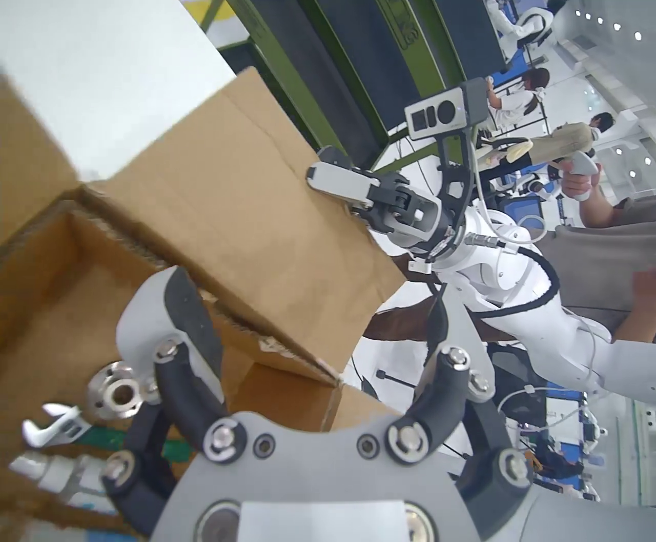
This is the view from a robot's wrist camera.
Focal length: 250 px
The metal flange near (115, 392) or the point at (356, 360), farther from camera?
Options: the point at (356, 360) | the metal flange near (115, 392)
Answer:
the point at (356, 360)
Going by depth from the camera, is the point at (375, 137) the nearer one relative to the point at (102, 393)?
Options: No | Yes
Answer:
No
I'm checking: the point at (320, 99) further than 50 cm from the camera?
Options: No | Yes
Answer:
Yes
How much more depth does the point at (514, 161) have than the point at (444, 100)?
Options: 30.1 cm | 59.3 cm | 231.1 cm | 117.1 cm
Answer:
231.1 cm
Estimate how far from the lens the point at (515, 148) is.
Options: 75.3 cm | 229.8 cm | 43.1 cm | 131.5 cm
Answer:
229.8 cm
